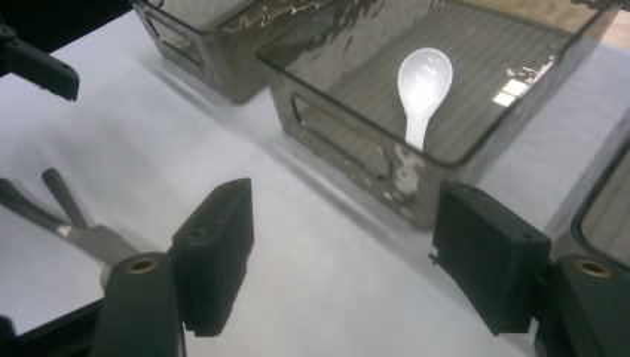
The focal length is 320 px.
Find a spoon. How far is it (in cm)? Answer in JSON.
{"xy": [425, 73], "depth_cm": 26.3}
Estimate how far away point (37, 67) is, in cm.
20.8
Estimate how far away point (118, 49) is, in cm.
38.8
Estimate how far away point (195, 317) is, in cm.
7.0
